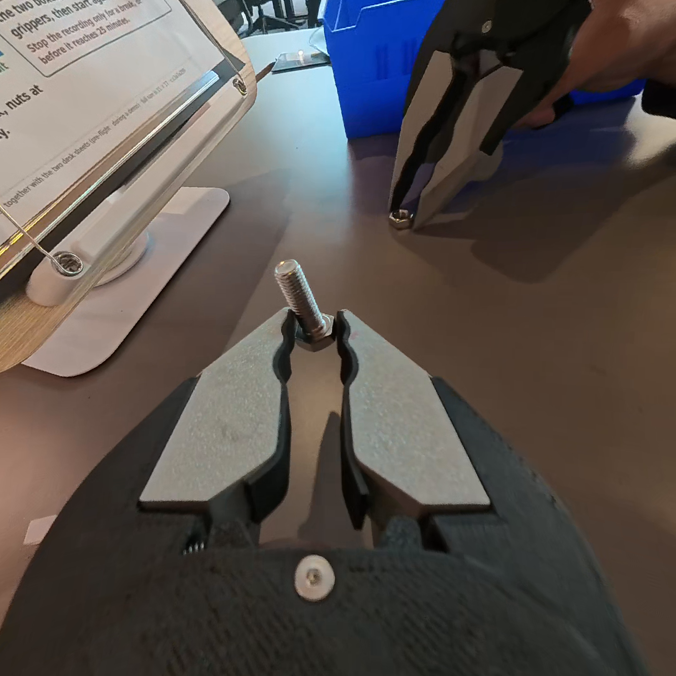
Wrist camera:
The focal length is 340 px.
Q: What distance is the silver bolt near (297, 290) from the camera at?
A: around 4.8 in
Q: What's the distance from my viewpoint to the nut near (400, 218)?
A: around 10.6 in
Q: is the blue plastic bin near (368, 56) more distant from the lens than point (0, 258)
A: yes
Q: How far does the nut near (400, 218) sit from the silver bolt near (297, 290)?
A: around 7.0 in
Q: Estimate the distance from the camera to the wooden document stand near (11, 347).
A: around 5.4 in
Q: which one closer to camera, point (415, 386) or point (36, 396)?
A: point (415, 386)
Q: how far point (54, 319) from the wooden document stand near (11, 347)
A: around 0.8 in
